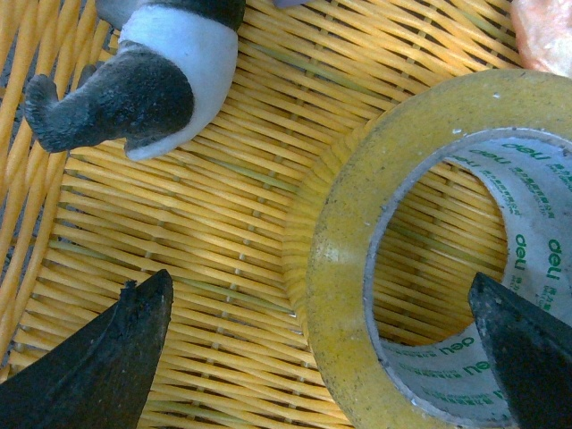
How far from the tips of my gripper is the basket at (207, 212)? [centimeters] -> 5.2 centimeters.
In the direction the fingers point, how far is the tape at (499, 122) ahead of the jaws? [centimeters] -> 1.1 centimeters.
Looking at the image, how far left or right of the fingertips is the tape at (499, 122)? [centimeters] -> 4.4 centimeters to the right.
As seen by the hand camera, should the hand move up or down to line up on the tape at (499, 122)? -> Up.
